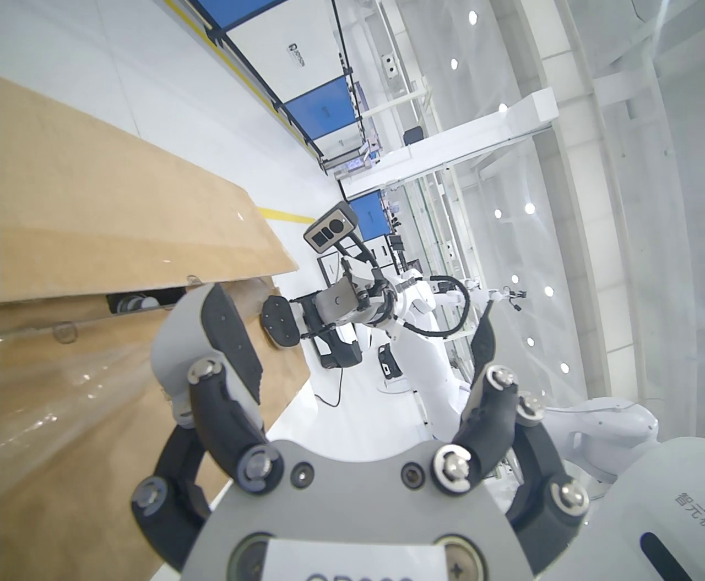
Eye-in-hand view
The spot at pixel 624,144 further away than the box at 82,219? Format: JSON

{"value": true}

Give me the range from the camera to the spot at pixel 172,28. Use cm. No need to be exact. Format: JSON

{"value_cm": 162}

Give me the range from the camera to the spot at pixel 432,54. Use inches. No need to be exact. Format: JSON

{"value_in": 201}

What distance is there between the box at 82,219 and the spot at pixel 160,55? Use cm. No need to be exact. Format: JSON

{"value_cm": 218}

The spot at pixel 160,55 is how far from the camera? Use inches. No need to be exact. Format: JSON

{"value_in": 56}

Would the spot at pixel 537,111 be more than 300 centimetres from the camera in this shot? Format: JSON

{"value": true}

